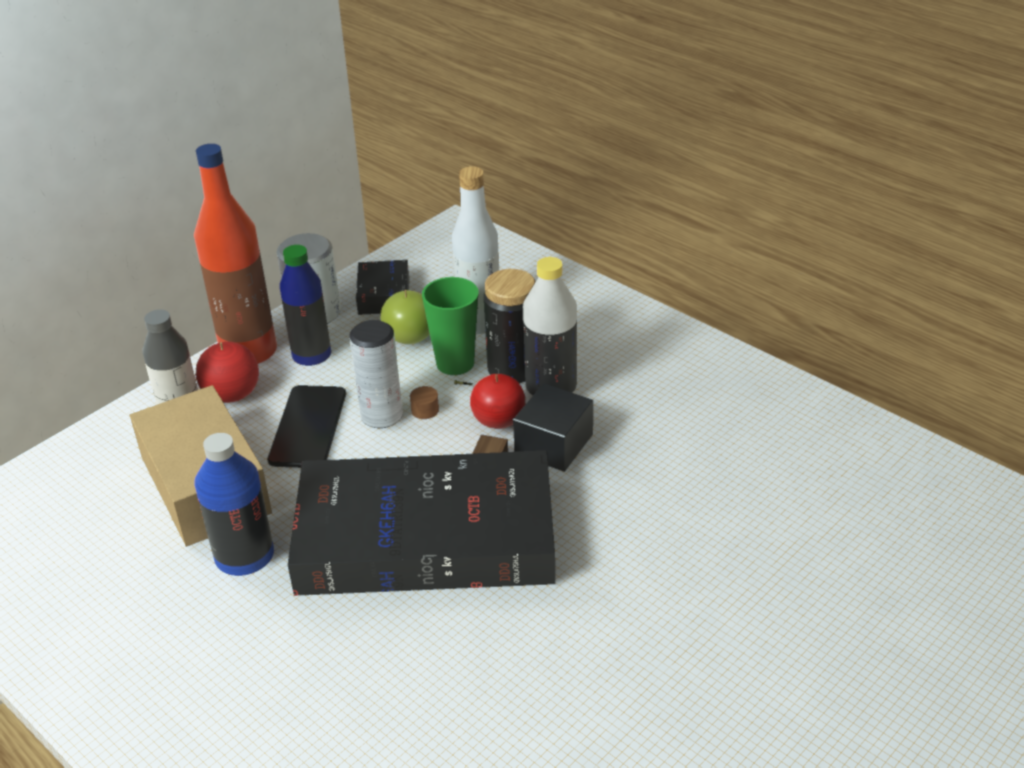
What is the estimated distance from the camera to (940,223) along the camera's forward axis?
305.8cm

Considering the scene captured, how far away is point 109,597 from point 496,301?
56.2 cm

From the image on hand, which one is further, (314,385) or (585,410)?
(314,385)

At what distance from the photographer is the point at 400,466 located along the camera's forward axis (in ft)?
4.790

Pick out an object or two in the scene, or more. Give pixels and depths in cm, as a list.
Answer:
- cylinder [424, 402]: 158.5 cm
- cup [452, 322]: 159.9 cm

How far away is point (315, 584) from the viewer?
1369 mm

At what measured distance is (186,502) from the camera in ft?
4.607

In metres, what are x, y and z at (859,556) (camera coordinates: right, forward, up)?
(0.379, 1.400, -0.188)

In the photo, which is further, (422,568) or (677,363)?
(677,363)

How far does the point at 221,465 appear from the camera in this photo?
4.352ft

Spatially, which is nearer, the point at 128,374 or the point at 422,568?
the point at 422,568

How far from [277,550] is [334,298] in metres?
0.434

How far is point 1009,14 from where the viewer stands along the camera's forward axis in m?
3.953

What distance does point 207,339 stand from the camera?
205.5 centimetres

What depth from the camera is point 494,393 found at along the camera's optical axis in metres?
1.541

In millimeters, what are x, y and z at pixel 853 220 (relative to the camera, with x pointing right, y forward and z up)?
(820, 3079, 393)

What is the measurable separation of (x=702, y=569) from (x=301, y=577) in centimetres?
43.1

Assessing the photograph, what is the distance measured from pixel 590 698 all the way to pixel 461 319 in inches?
20.97
